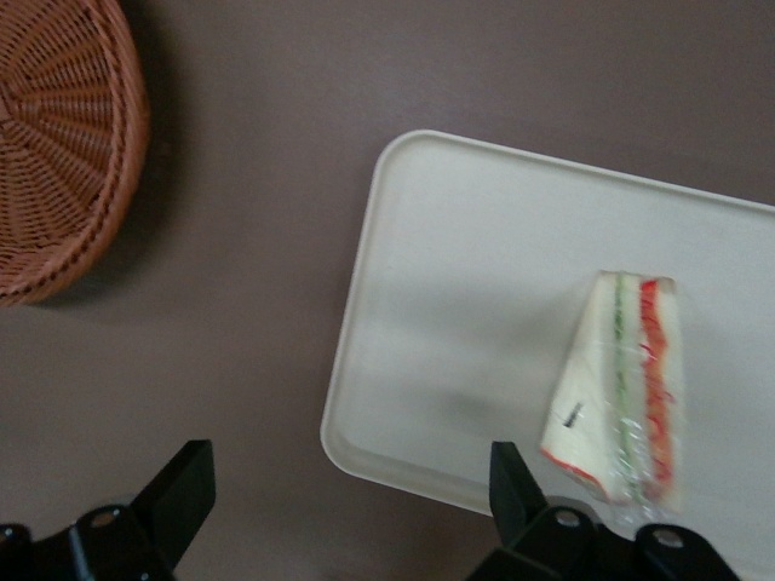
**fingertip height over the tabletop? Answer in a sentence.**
The tips are 0.190 meters up.

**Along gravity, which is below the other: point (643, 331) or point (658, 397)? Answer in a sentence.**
Point (643, 331) is lower.

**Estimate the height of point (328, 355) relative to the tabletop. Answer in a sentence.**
Its height is 0.000 meters.

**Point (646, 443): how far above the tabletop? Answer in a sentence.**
Its height is 0.092 meters.

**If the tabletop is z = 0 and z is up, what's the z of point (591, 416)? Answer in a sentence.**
Its height is 0.066 meters.

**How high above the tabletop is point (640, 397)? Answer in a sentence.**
Its height is 0.072 meters.

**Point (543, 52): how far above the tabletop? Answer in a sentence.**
Its height is 0.000 meters.

